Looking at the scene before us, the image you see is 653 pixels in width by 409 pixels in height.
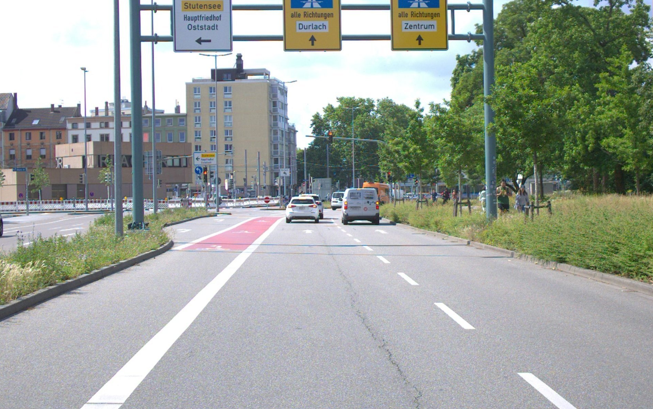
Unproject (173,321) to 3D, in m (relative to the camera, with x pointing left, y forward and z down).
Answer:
(1.71, 13.10, 1.29)

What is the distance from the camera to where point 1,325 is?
1244 cm

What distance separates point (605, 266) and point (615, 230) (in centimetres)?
60

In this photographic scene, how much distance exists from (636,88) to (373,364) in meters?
49.5

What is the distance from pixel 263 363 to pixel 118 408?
2220 mm

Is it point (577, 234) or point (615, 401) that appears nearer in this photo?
point (615, 401)

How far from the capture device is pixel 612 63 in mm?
64974

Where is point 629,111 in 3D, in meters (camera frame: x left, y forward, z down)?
(-14.76, 57.23, -4.48)

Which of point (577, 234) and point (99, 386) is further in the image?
point (577, 234)

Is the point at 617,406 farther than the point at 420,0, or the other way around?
the point at 420,0

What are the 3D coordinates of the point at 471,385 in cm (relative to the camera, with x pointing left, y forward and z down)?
(-112, 908, 138)

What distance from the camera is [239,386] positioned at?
8969 mm

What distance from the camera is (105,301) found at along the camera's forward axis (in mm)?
15144

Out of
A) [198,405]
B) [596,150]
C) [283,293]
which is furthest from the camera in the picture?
[596,150]

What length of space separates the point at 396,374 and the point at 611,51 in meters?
59.9

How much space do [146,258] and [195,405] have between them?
52.2 ft

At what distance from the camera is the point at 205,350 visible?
10793 mm

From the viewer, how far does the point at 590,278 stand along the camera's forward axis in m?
20.1

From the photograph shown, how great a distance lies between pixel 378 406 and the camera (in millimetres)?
8153

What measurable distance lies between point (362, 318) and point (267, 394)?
5.35m

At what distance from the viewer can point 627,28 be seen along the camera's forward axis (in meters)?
65.9

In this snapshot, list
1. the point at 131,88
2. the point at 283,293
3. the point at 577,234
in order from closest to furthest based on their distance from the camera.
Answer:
the point at 283,293, the point at 577,234, the point at 131,88

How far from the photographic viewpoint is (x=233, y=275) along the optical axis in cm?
2014
